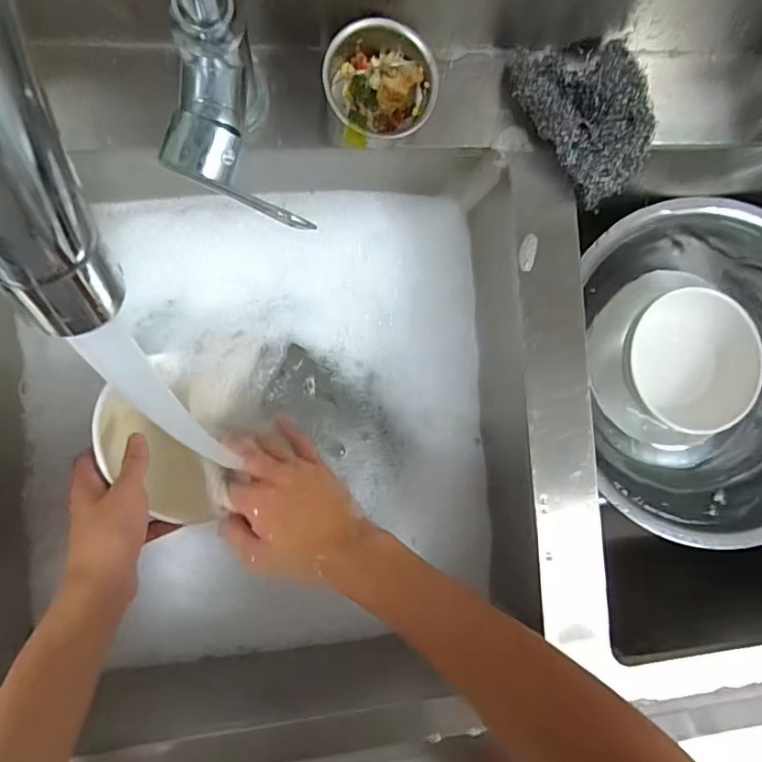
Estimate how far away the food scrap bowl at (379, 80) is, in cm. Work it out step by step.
Opposite edges: (378, 16), (379, 142)
Real span ≈ 8.5 cm
Apparent span = √((379 - 378)² + (142 - 16)²) = 126 px
Focal length ≈ 540 px
Distance from the camera = focal length × real span / apparent span = 540 × 8.5 / 126 = 36.4 cm
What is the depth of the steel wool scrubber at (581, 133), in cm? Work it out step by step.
Opposite edges: (516, 48), (612, 197)
Real span ≈ 12.8 cm
Apparent span = √((612 - 516)² + (197 - 48)²) = 177 px
Distance from the camera = focal length × real span / apparent span = 540 × 12.8 / 177 = 39.1 cm
